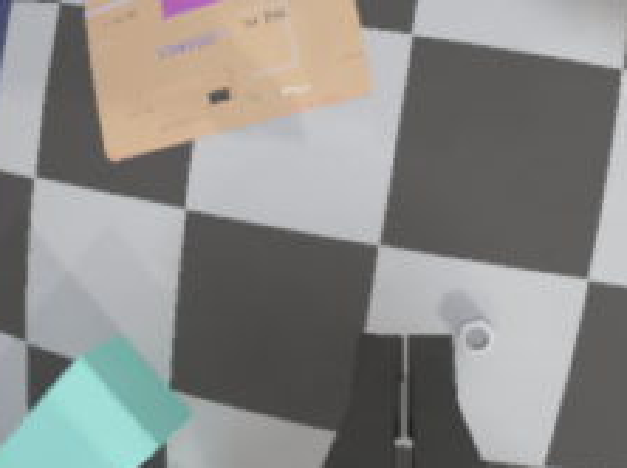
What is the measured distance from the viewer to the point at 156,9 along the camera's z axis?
17.9 centimetres

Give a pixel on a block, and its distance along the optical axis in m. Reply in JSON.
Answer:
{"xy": [74, 446], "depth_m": 0.176}

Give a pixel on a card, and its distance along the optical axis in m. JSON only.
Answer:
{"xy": [227, 40], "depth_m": 0.174}

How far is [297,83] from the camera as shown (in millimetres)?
171

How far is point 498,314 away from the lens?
16.6 centimetres

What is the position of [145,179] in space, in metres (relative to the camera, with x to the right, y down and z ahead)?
(-0.052, -0.016, 0.187)

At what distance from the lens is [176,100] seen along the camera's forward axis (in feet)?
0.59

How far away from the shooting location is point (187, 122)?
18.0 centimetres

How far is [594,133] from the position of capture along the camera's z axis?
154 millimetres

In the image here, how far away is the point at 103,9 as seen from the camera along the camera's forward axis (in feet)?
0.60

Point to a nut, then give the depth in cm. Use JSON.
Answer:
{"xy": [478, 348], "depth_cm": 16.5}

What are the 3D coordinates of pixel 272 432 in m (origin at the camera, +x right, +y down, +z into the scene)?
(-0.013, 0.062, 0.188)

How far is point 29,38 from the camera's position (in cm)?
19.2
